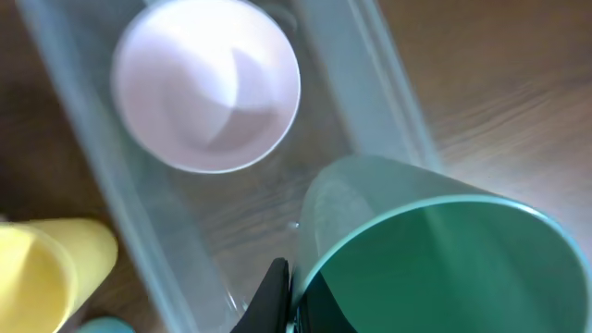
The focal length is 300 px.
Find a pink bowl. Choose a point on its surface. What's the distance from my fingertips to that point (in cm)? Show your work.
Where the fingertips would meet: pixel (294, 273), depth: about 9.5 cm
Pink bowl: pixel (205, 83), depth: about 25.1 cm
Forward = object depth - fingertip depth = 25.1 - 9.5 = 15.6 cm
Right of the fingertips: about -7.6 cm
Down from the fingertips: about -10.4 cm
Straight-line distance = sqrt(forward^2 + right^2 + down^2) = sqrt(15.6^2 + (-7.6)^2 + (-10.4)^2) = 20.2 cm
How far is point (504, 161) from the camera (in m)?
0.305
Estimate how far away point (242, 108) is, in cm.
24.7
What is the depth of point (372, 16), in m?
0.288
